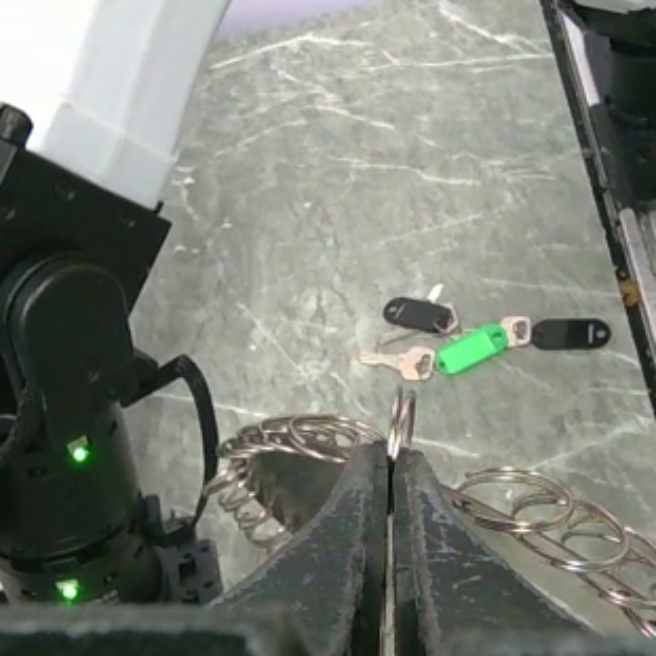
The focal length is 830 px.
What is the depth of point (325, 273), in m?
0.601
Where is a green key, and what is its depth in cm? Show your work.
Location: (477, 346)
Edges: (435, 368), (505, 333)
Apparent span = sqrt((505 - 435)^2 + (368 - 333)^2) = 78 px
Physical span: about 5.0 cm
Distance = focal length * physical span / apparent span = 830 * 5.0 / 78 = 53.2 cm
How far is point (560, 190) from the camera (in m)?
0.591
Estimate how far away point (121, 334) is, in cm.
24.5
